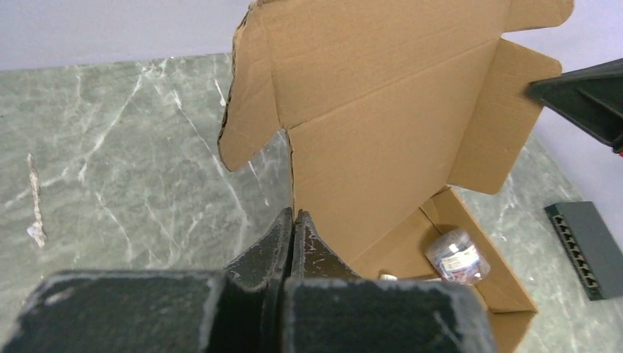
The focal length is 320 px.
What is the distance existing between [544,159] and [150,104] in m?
0.71

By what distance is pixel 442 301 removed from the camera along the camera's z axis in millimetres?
32

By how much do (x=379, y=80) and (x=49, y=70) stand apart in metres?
0.41

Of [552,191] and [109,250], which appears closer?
[109,250]

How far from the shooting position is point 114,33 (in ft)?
1.27

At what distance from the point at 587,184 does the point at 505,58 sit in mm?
539

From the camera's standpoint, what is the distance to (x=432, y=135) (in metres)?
0.28

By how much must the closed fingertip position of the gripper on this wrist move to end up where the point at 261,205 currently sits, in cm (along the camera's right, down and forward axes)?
(-5.4, 1.6, 24.2)

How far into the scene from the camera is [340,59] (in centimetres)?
16.2

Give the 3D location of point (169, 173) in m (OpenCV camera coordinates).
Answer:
(-0.166, -0.006, 0.372)

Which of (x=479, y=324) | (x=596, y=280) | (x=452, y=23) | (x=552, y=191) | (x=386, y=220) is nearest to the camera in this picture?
(x=479, y=324)

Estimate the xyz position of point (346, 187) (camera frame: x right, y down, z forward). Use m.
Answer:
(0.025, 0.007, 0.225)

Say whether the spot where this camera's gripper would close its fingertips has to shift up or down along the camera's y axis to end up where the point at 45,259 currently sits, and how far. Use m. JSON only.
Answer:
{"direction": "down", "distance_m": 0.059}

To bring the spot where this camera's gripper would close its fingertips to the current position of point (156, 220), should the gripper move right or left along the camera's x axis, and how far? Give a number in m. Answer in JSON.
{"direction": "left", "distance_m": 0.162}

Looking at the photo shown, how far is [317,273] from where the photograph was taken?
0.252 feet

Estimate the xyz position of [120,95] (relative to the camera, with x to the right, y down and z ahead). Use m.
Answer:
(-0.240, -0.105, 0.396)

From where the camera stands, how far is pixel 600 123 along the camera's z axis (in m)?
0.27

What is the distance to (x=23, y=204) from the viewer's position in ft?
1.02

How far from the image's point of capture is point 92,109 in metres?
0.38

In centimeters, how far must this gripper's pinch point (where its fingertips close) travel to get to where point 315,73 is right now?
6.9

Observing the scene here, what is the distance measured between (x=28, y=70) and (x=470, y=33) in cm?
47.6

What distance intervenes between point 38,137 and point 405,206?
0.40 m

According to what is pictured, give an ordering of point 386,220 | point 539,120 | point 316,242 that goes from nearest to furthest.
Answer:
point 316,242 < point 386,220 < point 539,120

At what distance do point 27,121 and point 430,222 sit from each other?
50.2 cm

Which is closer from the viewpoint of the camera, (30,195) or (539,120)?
(30,195)

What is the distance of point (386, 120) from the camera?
21.7 centimetres
